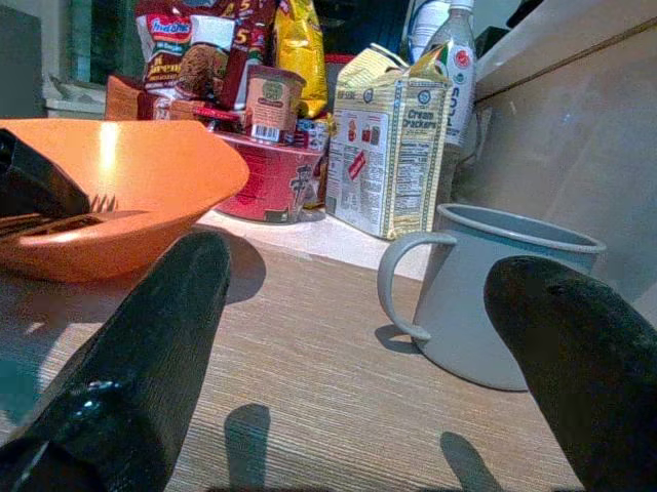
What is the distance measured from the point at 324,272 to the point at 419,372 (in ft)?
0.452

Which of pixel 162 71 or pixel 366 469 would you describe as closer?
pixel 366 469

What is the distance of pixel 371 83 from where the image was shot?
48.4cm

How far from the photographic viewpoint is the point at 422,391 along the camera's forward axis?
19.4 cm

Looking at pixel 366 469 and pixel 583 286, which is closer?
pixel 583 286

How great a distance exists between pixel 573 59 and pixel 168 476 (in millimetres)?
389

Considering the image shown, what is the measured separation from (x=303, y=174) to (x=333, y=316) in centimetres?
23.4

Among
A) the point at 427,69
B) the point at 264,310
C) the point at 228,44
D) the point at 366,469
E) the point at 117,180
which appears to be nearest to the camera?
the point at 366,469

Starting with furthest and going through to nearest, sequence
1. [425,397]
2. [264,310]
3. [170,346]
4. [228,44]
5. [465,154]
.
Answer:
[465,154] → [228,44] → [264,310] → [425,397] → [170,346]

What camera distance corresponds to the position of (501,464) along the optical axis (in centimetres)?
15.8

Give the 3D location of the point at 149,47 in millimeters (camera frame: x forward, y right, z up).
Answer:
(574, -252, 269)

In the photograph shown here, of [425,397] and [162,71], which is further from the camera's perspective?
[162,71]

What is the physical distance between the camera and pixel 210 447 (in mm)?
151

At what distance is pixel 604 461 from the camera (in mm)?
71

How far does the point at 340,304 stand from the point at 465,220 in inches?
4.25

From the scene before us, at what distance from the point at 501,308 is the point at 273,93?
1.328 feet

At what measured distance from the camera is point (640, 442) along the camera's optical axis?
0.063 m

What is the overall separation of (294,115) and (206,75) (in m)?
0.157

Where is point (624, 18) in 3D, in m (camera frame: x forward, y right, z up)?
(0.238, 0.168, 0.127)

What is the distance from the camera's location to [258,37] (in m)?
0.544

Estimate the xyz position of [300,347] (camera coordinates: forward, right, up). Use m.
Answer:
(0.211, -0.015, -0.055)

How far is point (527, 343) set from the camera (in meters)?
0.090

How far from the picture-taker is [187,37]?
550 mm
